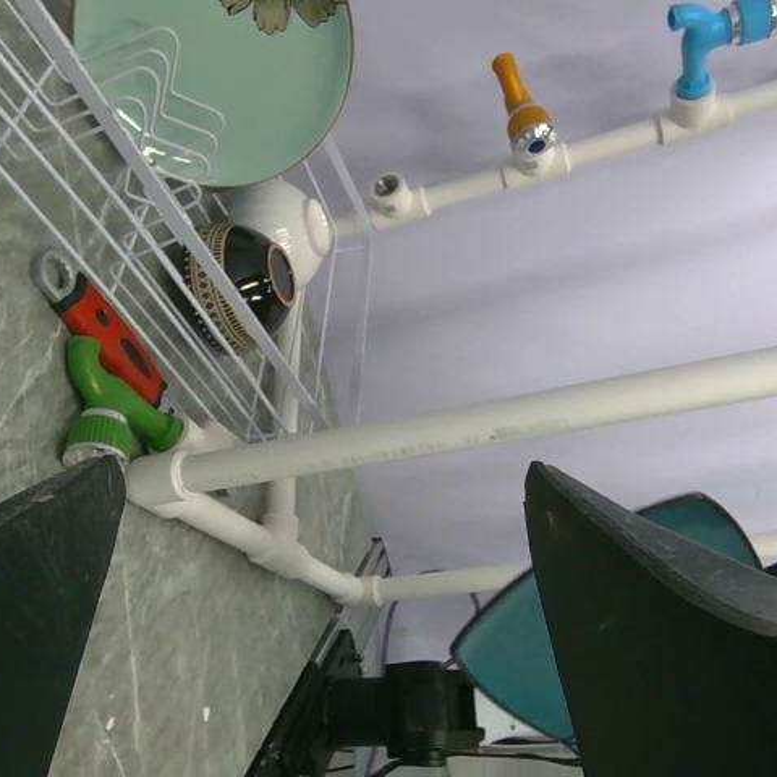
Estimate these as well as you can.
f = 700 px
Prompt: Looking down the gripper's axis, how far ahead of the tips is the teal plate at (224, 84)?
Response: The gripper's remaining advance to be level with the teal plate at (224, 84) is 41.9cm.

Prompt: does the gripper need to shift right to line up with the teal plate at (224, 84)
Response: Nope

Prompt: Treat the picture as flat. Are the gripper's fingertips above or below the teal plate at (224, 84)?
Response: The gripper's fingertips appear below the teal plate at (224, 84) in the picture.

